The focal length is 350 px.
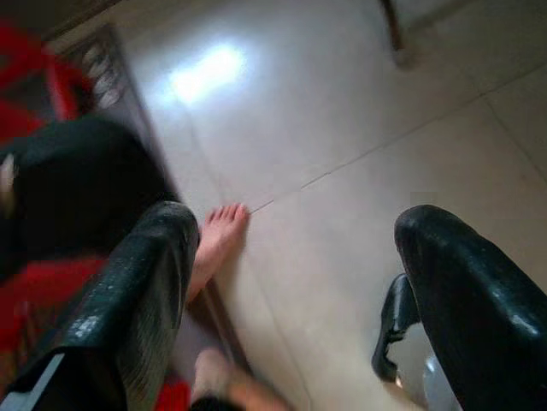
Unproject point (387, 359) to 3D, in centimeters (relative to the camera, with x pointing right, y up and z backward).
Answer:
(18.3, -25.7, -56.7)

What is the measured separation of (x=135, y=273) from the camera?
6.4 centimetres

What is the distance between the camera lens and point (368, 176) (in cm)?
67.5

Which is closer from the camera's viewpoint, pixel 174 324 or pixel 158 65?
pixel 174 324

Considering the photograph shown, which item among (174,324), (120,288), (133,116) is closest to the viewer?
(120,288)

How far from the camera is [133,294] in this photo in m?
0.06

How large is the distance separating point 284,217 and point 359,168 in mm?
178

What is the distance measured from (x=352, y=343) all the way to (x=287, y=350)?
0.391ft

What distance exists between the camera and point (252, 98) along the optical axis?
75.7 cm

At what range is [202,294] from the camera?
675mm

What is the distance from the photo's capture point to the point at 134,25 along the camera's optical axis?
854 millimetres

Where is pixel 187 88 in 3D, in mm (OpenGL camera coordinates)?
(-206, 263, -792)

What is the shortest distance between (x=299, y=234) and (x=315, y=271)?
78 mm

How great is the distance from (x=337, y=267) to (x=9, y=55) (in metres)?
0.92

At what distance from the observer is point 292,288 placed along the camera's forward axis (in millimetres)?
655

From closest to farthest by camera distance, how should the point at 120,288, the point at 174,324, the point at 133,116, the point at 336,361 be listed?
the point at 120,288 < the point at 174,324 < the point at 336,361 < the point at 133,116

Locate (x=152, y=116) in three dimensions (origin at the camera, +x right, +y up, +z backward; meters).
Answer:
(-0.286, 0.198, -0.791)

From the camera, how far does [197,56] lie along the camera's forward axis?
80.9 centimetres

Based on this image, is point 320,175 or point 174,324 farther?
point 320,175

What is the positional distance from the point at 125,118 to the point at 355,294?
0.64 metres

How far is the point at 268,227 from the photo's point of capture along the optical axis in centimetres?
68.5

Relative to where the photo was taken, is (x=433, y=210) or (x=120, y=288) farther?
(x=433, y=210)

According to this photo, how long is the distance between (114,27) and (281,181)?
600 millimetres
